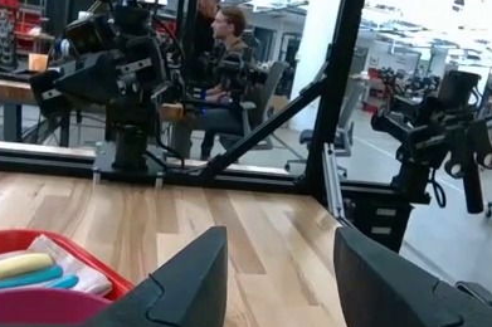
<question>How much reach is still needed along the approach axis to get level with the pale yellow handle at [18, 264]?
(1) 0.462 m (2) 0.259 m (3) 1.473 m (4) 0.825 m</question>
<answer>2</answer>
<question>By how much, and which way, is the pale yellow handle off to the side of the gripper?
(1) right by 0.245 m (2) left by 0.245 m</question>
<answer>2</answer>
